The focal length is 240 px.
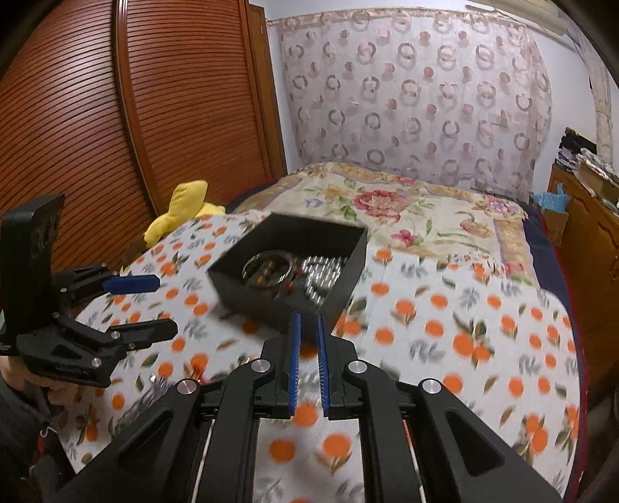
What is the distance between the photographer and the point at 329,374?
0.075m

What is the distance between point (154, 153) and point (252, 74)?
0.696 metres

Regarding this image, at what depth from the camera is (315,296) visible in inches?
9.87

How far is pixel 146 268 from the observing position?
345mm

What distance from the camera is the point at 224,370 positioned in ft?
0.651

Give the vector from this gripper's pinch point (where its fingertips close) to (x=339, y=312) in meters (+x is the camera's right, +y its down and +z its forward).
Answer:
(0.029, 0.013, 0.098)

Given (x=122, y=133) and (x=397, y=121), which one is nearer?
(x=122, y=133)

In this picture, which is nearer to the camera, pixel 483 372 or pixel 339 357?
pixel 339 357

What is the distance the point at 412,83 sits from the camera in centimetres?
131.5

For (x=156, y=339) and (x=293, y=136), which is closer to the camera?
(x=156, y=339)

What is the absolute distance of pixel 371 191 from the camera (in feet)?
3.729

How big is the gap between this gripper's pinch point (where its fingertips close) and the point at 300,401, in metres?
0.089

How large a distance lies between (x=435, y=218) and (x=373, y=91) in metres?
1.335

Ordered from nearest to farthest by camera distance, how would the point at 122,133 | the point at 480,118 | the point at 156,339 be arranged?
the point at 156,339
the point at 122,133
the point at 480,118

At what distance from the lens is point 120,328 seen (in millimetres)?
119

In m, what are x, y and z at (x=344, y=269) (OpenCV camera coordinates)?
(0.032, 0.007, 0.208)

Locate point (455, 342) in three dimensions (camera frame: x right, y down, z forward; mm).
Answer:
(142, 78, 189)

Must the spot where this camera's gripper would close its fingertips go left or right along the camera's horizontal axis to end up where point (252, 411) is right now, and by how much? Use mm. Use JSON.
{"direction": "left", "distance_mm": 17}

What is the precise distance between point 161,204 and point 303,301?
0.812 m

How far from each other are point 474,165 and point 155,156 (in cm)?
207.4

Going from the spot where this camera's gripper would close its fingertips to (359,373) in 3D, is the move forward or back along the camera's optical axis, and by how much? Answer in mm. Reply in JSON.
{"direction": "back", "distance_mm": 57}

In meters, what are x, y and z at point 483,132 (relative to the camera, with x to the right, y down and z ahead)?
(1.338, -0.982, 1.249)

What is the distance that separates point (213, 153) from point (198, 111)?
0.219 m

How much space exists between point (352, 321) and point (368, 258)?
0.334 ft

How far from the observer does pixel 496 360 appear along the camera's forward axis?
161 millimetres

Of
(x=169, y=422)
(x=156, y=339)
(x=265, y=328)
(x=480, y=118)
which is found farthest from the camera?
(x=480, y=118)

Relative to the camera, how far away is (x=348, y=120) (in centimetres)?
175.7
